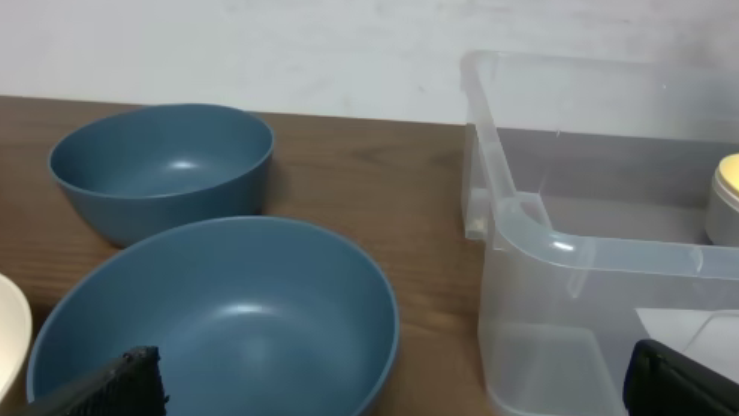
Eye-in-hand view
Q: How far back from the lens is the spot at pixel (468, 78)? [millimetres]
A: around 340 millimetres
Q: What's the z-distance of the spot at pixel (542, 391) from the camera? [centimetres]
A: around 25.0 centimetres
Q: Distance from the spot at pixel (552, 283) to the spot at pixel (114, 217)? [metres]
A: around 0.287 metres
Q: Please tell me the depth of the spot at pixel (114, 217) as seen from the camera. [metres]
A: around 0.337 metres
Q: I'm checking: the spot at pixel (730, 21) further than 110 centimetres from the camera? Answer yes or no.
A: no
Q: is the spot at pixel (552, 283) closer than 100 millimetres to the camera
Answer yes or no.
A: no
